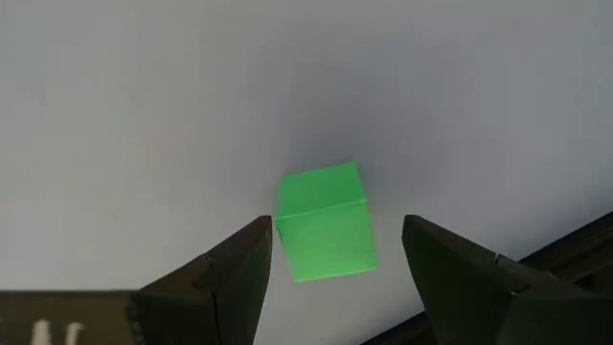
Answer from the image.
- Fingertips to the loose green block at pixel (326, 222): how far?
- Roughly 0.9 cm.
